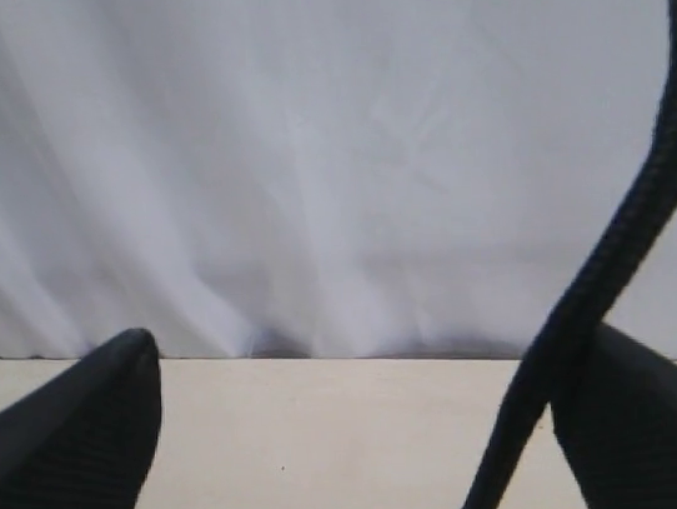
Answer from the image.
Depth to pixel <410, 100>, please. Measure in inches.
Around 16.3 in.
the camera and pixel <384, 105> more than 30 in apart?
No.
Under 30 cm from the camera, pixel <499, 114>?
No.
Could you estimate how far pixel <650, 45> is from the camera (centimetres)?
35.9 cm or so.
